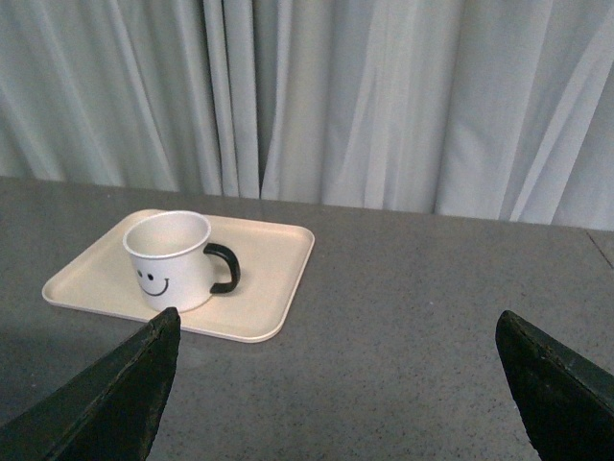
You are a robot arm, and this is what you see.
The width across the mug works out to 3.8 inches.
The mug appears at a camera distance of 16.3 inches.
